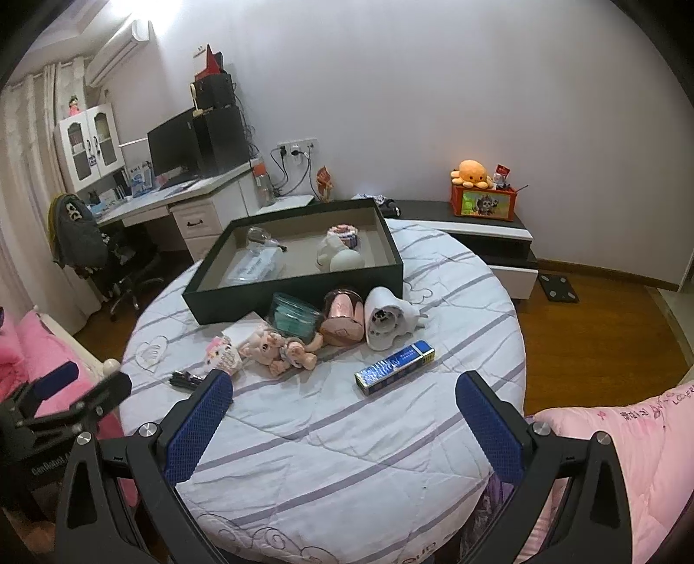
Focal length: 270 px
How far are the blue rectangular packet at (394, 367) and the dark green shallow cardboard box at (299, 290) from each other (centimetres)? 13.3 cm
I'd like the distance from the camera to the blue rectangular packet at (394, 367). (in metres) 0.231 m
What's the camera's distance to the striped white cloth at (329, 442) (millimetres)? 194 mm
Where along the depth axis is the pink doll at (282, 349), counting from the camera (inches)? 9.6 in
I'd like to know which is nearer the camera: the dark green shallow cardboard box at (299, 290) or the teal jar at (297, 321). The teal jar
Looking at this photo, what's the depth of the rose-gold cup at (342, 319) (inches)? 10.2 in
